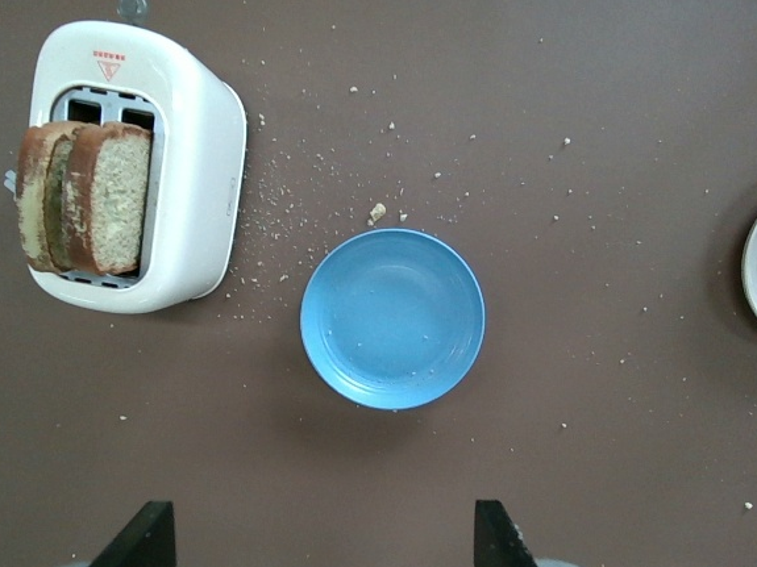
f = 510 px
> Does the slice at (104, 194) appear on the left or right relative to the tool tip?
Left.
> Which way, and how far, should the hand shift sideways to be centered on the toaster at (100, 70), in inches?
7.2 in left, approximately.
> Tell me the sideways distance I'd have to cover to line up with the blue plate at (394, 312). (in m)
0.049 m right.
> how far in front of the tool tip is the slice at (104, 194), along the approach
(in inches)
7.5 in more.
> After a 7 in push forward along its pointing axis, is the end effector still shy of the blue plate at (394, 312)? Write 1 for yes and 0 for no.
1
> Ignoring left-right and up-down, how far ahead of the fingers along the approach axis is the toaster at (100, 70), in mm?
233 mm.
